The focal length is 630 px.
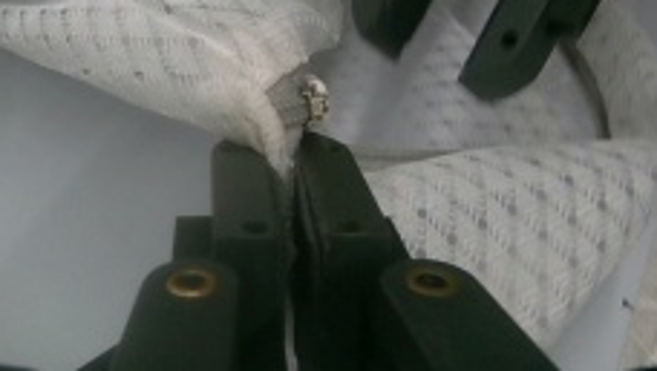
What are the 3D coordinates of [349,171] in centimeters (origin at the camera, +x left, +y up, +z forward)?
(-0.3, 0.2, 9.7)

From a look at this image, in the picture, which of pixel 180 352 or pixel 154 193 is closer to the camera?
pixel 180 352

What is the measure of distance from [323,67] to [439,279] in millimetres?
132

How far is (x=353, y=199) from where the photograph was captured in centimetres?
8.8

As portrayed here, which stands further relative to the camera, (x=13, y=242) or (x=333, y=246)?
(x=13, y=242)

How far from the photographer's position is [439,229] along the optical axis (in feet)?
0.450

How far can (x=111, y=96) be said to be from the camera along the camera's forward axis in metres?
0.177

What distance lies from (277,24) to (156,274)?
6.3 centimetres

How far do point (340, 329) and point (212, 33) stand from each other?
5.9 cm

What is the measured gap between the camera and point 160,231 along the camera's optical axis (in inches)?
6.34

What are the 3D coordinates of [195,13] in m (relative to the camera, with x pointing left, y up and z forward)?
(0.025, 0.033, 0.115)

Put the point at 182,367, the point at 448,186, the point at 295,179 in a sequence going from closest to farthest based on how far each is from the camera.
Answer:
1. the point at 182,367
2. the point at 295,179
3. the point at 448,186

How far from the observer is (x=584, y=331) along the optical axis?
173 millimetres

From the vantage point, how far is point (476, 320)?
2.68 inches

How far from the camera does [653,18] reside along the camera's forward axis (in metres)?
0.249

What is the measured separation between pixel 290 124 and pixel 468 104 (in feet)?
0.344

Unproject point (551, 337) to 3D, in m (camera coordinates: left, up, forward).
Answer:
(-0.047, -0.032, 0.147)

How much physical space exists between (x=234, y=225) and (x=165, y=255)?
0.275ft

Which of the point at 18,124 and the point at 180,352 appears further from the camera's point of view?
the point at 18,124

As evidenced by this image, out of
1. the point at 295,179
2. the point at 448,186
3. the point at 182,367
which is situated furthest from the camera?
the point at 448,186

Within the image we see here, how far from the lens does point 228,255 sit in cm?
7.8

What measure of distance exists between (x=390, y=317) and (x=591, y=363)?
0.372ft

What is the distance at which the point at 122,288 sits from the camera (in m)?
0.152
